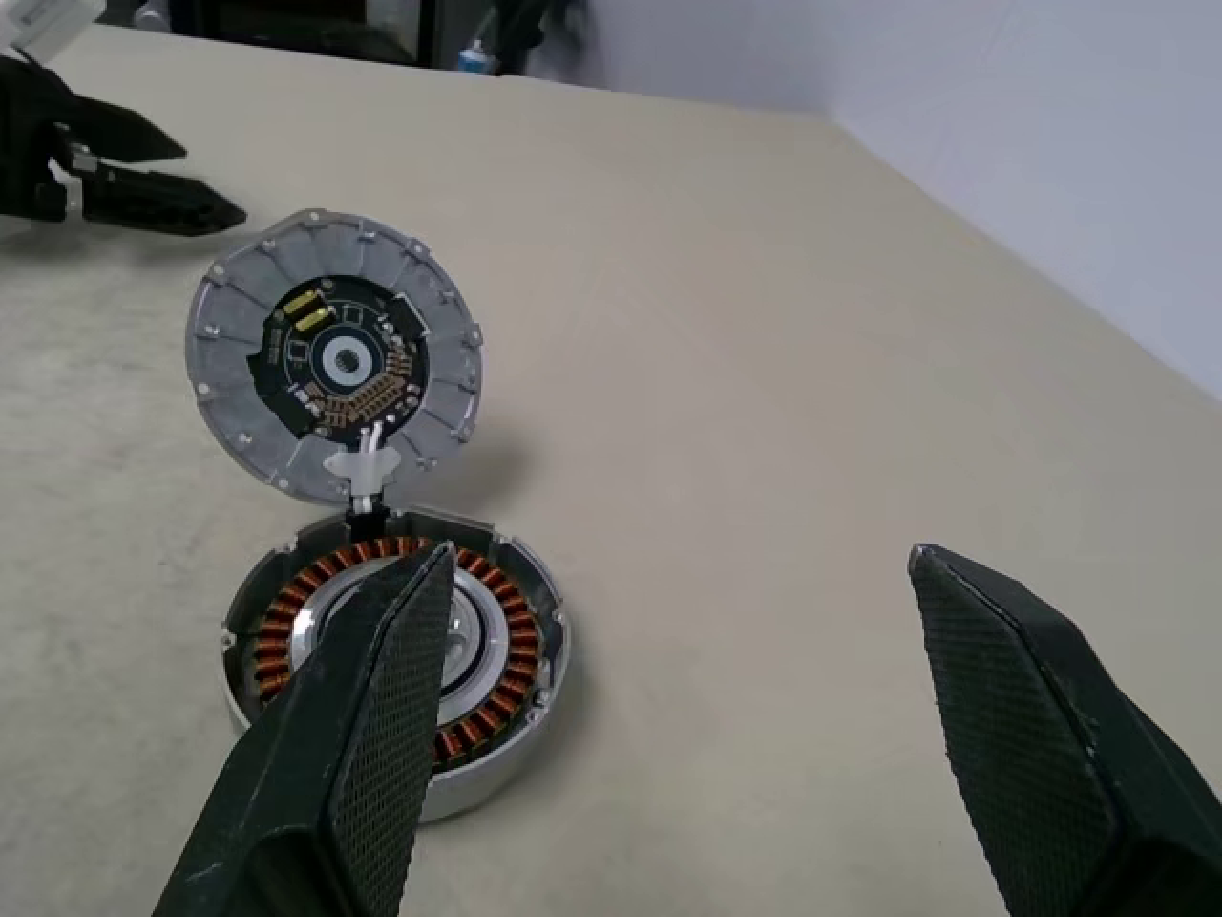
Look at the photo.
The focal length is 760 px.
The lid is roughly 85mm across.
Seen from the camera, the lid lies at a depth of 224mm.
